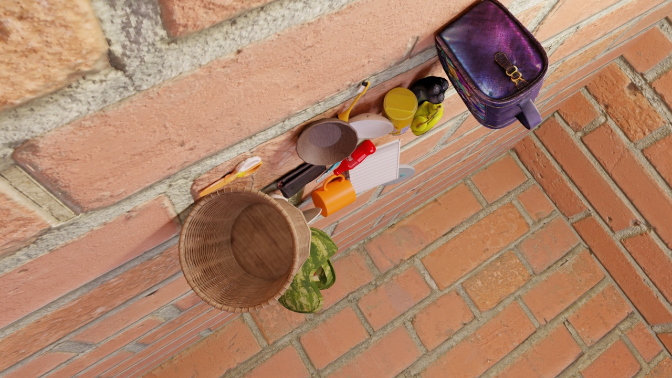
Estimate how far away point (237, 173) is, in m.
0.843
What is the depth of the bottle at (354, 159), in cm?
117.2
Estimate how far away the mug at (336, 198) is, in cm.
129.8
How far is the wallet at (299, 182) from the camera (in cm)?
107.2
